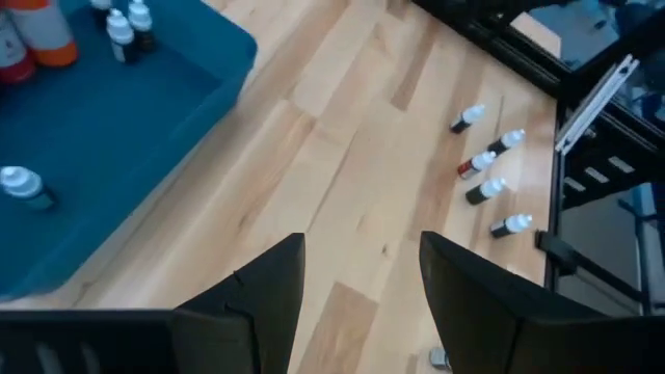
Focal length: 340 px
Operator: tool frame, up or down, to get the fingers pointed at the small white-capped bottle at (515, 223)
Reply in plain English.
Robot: For pointing at the small white-capped bottle at (515, 223), the required vertical shift in the gripper's own frame is down.
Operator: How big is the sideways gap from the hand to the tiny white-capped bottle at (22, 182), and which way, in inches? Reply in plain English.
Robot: The left/right gap between the gripper fingers and the tiny white-capped bottle at (22, 182) measures 8.2 inches to the left.
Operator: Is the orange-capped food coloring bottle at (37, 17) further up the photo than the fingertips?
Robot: Yes.
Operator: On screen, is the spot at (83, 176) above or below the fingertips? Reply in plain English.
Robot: The spot at (83, 176) appears above the fingertips in the picture.
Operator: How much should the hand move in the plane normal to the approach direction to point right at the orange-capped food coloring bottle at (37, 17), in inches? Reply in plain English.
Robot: In the gripper frame, pointing the fingers straight at the orange-capped food coloring bottle at (37, 17) calls for a shift of 9.0 inches to the left and 3.6 inches up.
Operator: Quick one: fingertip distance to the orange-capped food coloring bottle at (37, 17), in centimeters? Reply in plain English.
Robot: Distance from the claw tips to the orange-capped food coloring bottle at (37, 17) is estimated at 30.3 centimeters.
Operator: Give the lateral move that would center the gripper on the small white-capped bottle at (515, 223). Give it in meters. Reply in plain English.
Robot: The TCP must translate sideways to align with the small white-capped bottle at (515, 223), by 0.185 meters to the right.
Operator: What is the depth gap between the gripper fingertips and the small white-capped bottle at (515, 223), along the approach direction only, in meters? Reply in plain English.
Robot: The forward offset of the small white-capped bottle at (515, 223) from the gripper's fingertips along the gripper's pointing direction is 0.232 meters.
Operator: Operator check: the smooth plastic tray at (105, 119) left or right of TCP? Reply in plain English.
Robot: In the photo, the smooth plastic tray at (105, 119) is found to the left of the gripper.
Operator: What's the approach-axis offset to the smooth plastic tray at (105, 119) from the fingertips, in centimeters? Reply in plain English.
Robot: The axial distance from the jaws to the smooth plastic tray at (105, 119) is 19.2 centimeters.
